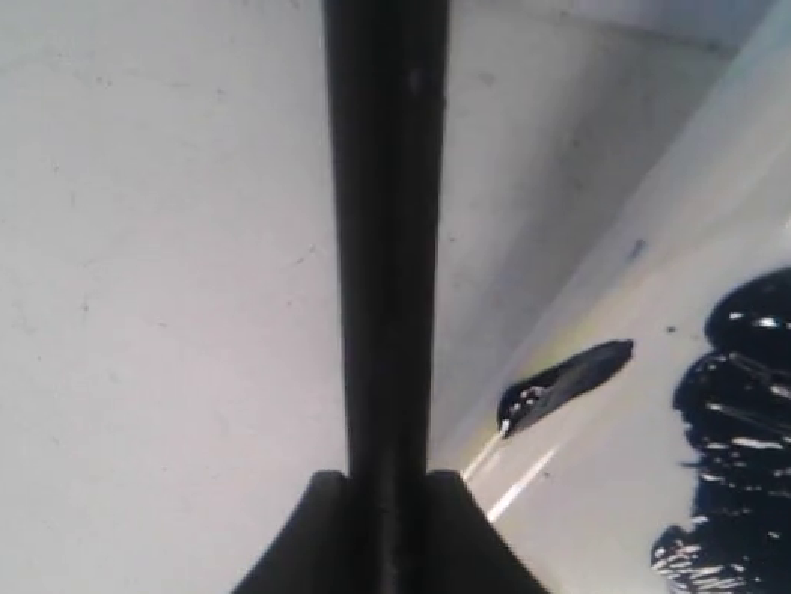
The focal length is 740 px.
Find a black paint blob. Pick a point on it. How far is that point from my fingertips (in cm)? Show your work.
Where the fingertips would meet: at (386, 525), depth: about 12.0 cm
Black paint blob: at (534, 398), depth: about 12.0 cm
Forward = object depth - fingertip depth = 12.0 - 12.0 = 0.0 cm
Right of the fingertips: about 2.4 cm
Down from the fingertips: about -2.0 cm
Distance = sqrt(forward^2 + right^2 + down^2) = sqrt(0.0^2 + 2.4^2 + (-2.0)^2) = 3.1 cm
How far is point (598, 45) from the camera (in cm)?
9.4
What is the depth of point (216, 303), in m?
0.14
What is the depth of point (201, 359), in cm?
15.2
